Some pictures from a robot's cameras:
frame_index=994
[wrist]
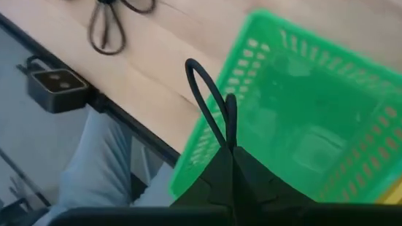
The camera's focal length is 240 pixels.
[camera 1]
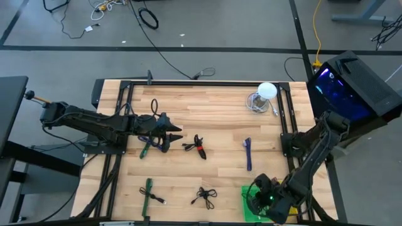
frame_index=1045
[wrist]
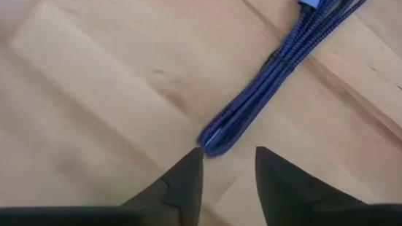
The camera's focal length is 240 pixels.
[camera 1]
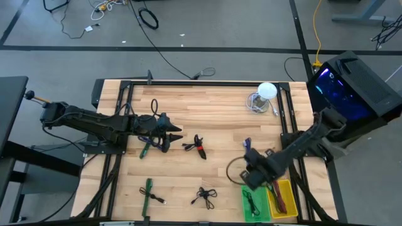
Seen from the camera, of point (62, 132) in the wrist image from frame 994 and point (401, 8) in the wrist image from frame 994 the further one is point (62, 132) in the wrist image from frame 994.
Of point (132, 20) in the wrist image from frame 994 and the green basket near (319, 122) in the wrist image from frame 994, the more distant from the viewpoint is point (132, 20) in the wrist image from frame 994.
